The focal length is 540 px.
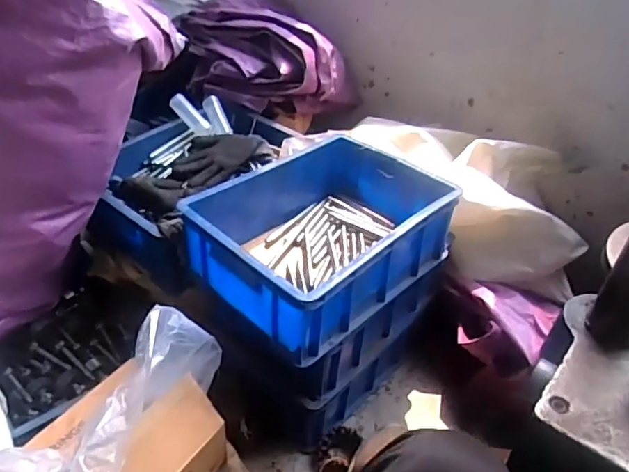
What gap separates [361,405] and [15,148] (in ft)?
2.47

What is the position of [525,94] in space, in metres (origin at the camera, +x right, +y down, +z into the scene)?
(0.473, -0.317, 1.218)

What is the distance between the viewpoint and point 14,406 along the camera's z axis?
923 mm

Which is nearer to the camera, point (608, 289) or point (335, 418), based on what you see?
point (608, 289)

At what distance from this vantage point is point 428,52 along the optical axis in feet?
4.31

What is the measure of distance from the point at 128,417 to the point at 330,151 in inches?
24.72

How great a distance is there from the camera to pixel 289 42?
1.14 metres

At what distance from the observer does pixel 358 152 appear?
1.05 meters

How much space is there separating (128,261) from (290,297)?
0.43 m

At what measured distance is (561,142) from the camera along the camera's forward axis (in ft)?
3.96

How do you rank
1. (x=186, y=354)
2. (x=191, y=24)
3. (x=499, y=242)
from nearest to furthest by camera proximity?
1. (x=186, y=354)
2. (x=499, y=242)
3. (x=191, y=24)

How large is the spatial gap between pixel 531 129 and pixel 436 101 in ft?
0.77

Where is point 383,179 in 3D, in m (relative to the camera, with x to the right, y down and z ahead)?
(0.133, -0.109, 1.046)

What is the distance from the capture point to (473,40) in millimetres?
1253

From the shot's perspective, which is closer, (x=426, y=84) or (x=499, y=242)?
(x=499, y=242)

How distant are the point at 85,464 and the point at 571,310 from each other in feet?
1.98

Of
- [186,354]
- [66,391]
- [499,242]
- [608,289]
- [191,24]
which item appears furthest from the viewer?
[191,24]

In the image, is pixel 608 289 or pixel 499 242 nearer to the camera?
pixel 608 289

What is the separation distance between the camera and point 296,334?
29.78 inches

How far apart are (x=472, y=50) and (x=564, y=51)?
8.52 inches

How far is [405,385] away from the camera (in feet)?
3.68

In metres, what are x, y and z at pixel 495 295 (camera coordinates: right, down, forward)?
(0.339, 0.112, 1.022)

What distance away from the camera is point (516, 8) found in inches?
46.17
